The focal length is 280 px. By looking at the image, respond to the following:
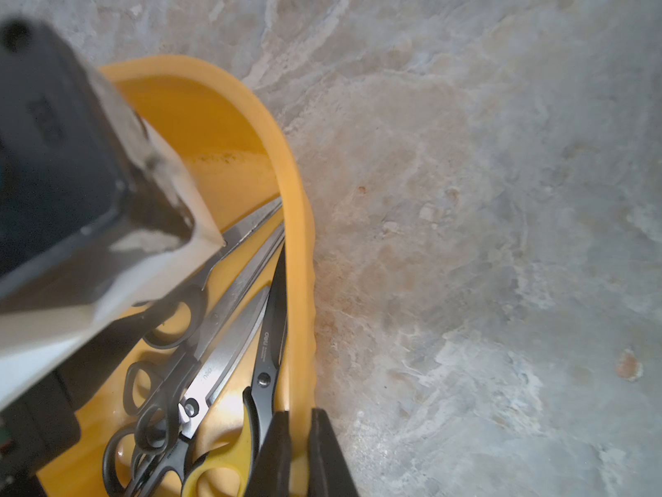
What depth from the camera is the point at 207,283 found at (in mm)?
148

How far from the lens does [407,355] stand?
139mm

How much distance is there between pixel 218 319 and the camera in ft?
0.48

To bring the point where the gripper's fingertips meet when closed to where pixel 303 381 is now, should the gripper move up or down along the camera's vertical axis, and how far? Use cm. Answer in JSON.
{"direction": "up", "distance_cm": 2.0}

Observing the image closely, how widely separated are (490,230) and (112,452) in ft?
0.79

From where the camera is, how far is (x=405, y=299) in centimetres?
13.8

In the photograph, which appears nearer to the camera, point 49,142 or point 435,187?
point 49,142

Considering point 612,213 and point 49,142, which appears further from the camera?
point 612,213

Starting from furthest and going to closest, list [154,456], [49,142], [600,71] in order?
[154,456]
[600,71]
[49,142]

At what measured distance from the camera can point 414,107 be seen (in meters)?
0.13

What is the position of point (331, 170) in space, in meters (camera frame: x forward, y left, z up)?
(0.142, 0.001, 0.036)

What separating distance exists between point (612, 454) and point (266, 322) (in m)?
0.15

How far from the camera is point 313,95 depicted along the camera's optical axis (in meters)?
0.14

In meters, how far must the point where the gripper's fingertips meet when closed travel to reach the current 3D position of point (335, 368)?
0.06

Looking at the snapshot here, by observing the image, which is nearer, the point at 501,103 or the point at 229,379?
the point at 501,103

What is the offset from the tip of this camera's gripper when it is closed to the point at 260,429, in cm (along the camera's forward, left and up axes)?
(4.4, 2.6, -3.2)

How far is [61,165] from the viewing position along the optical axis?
4.7cm

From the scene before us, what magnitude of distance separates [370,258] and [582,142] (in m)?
0.09

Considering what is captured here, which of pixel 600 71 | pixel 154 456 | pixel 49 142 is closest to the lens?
pixel 49 142

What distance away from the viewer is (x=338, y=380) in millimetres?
146

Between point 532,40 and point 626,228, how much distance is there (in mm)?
78

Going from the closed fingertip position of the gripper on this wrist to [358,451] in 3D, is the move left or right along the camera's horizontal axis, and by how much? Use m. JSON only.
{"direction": "right", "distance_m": 0.024}

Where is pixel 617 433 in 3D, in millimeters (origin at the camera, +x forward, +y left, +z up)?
(124, -115, -70)

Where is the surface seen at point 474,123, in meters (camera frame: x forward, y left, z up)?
(0.130, -0.061, 0.050)

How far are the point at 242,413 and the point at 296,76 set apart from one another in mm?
170

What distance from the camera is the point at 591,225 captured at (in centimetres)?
12.3

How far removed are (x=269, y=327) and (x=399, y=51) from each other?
0.446 feet
